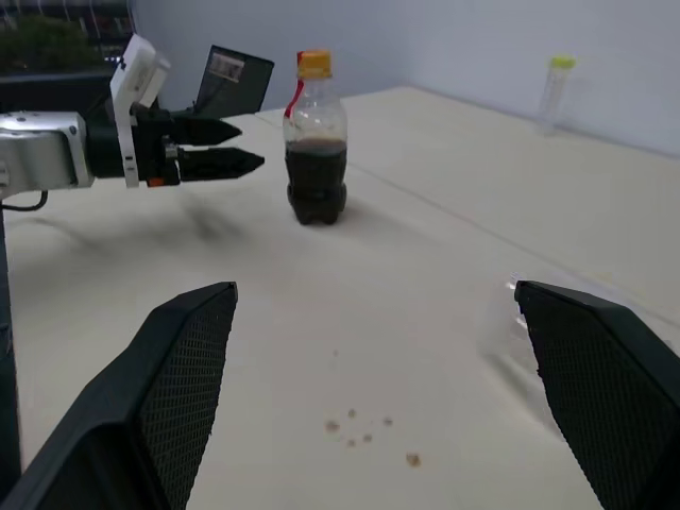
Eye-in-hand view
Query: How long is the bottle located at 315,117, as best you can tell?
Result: 15.2 cm.
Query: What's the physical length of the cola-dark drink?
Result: 7.7 cm.
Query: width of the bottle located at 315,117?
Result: 5.8 cm.
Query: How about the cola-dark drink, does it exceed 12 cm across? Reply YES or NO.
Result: NO.
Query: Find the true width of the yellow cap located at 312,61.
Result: 2.9 cm.
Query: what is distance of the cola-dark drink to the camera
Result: 38.2 cm.
